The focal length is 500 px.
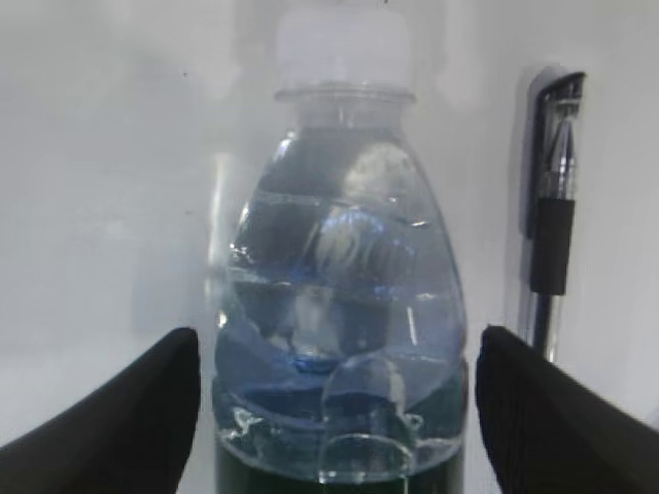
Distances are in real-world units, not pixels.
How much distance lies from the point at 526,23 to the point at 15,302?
165mm

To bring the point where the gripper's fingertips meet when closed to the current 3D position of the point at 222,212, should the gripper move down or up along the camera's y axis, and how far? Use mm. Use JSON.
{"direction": "up", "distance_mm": 37}

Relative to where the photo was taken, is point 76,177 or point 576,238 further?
point 576,238

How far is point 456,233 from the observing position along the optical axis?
0.156m

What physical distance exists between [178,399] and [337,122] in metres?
0.085

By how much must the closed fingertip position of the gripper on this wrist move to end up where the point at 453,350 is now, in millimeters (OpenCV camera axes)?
(36, 5, 35)

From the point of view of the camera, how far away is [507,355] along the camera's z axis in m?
0.102

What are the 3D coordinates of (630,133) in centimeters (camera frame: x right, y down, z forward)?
(9.5, -3.1, 16.2)

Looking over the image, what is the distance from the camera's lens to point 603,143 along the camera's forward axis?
0.161 metres

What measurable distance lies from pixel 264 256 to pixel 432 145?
0.198 feet

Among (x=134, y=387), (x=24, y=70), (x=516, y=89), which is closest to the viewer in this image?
(x=134, y=387)

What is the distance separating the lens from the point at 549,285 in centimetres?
15.7

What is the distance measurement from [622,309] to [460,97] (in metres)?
0.088

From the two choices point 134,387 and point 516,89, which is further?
point 516,89

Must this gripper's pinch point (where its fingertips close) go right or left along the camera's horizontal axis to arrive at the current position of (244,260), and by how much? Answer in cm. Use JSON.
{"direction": "left", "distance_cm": 2.6}

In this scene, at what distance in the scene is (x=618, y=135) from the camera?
0.161 metres

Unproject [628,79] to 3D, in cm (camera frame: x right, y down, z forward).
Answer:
(9.3, -4.7, 16.0)

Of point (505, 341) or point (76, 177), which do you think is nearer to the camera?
point (505, 341)

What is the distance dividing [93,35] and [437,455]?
13.1 cm

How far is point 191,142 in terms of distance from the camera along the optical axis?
14.0 centimetres

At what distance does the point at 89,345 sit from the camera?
0.141m

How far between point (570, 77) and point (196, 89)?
108mm

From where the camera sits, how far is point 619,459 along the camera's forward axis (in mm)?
69

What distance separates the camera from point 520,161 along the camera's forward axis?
0.157 meters

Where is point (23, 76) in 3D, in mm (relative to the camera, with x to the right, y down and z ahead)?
(-79, -40, 132)

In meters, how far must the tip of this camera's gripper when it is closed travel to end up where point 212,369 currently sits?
0.047

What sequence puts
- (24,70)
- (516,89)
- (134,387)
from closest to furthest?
(134,387)
(24,70)
(516,89)
